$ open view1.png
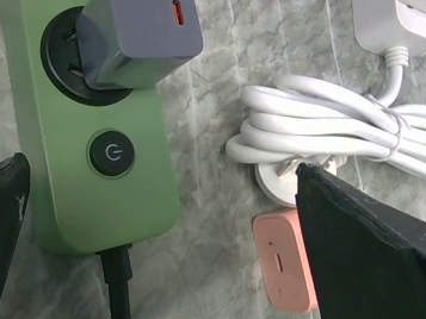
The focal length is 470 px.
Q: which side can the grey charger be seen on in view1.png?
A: left
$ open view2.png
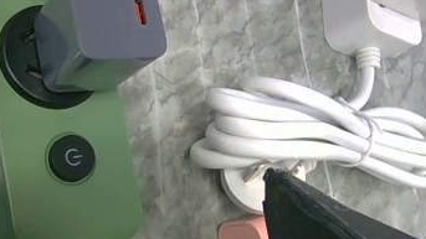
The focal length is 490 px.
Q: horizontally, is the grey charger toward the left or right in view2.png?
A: left
